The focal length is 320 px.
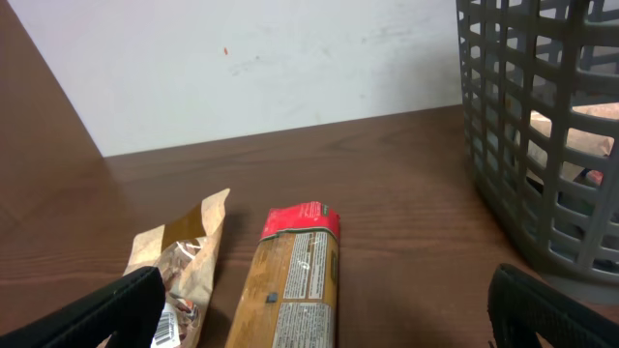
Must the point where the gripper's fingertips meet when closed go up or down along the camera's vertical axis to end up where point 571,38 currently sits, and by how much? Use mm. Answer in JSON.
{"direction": "up", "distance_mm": 102}

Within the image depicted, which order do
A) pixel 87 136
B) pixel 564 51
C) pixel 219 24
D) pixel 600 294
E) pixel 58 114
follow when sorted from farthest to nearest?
pixel 87 136 → pixel 58 114 → pixel 219 24 → pixel 600 294 → pixel 564 51

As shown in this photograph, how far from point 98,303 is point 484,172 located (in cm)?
35.6

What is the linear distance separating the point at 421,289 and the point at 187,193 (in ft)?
1.234

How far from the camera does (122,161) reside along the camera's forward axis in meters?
0.667

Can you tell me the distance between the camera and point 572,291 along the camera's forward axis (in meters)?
0.243

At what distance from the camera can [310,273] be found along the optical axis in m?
0.274

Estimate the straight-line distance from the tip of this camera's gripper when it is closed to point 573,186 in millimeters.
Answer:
186

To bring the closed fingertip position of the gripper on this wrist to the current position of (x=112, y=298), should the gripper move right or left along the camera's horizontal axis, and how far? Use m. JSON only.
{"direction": "left", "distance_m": 0.046}

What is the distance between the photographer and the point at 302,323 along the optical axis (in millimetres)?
235

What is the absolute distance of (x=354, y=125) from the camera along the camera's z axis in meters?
0.601

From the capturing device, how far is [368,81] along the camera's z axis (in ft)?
1.910

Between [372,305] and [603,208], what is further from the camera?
[372,305]

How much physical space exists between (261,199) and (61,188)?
44.4 centimetres

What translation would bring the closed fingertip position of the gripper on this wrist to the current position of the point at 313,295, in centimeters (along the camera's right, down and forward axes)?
(0.2, 6.5, 15.9)

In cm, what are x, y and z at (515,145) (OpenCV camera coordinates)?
(16.0, -2.3, 24.4)

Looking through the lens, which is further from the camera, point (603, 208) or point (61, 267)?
point (61, 267)

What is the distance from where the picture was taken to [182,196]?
0.493 meters

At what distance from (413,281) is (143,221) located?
0.378m

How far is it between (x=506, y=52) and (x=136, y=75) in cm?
62.0

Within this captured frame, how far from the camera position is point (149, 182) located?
55.9 centimetres

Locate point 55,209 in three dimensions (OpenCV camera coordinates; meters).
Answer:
(-0.446, 0.061, 0.539)

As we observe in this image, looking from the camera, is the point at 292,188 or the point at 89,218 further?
the point at 89,218

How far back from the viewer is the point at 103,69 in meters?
0.600

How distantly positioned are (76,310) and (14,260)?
0.521 meters

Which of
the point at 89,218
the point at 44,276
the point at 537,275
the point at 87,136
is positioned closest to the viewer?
the point at 537,275

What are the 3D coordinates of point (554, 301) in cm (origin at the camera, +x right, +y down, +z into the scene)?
(4.9, 2.6, 6.3)
